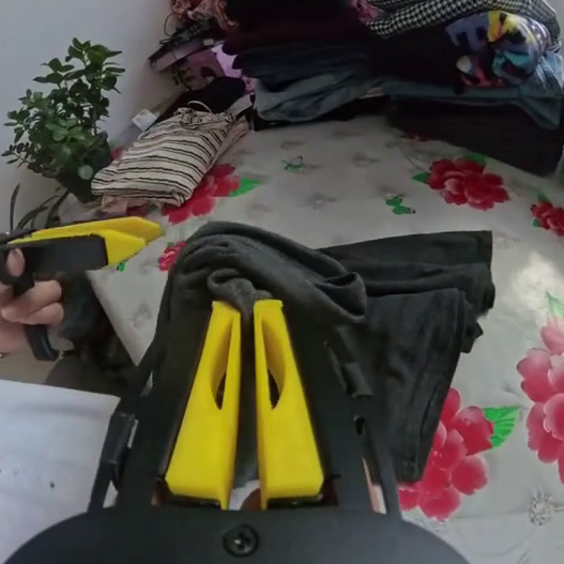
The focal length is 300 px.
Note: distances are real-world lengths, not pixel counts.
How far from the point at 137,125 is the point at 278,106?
2.670 feet

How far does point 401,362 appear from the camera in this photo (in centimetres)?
39.3

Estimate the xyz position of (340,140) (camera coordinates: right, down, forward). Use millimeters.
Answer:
(175, -393, 800)

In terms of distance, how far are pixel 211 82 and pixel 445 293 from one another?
1.333m

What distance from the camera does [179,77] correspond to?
4.334 ft

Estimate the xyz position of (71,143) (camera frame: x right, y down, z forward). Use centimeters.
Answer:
(-61.2, -43.7, 70.7)

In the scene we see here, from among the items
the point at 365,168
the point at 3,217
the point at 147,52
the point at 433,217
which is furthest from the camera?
the point at 147,52

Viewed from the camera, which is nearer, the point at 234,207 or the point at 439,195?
the point at 439,195

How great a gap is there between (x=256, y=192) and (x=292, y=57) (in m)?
0.417

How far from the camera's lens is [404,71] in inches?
23.31

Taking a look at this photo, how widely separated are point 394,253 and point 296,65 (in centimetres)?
61.9

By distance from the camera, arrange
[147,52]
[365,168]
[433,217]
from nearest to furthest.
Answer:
[433,217] < [365,168] < [147,52]

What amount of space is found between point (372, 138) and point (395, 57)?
9.26 inches

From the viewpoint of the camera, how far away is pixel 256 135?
3.095 ft

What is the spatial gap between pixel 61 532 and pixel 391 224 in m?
0.622

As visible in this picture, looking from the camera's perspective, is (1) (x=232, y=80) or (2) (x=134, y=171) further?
(1) (x=232, y=80)

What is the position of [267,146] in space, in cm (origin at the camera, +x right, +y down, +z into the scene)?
(-3.4, -41.8, 88.0)

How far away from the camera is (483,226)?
1.708 ft

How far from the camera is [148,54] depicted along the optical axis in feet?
4.094

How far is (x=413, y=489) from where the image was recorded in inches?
12.11

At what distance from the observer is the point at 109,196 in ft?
2.690

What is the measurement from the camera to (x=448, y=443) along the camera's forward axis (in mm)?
331
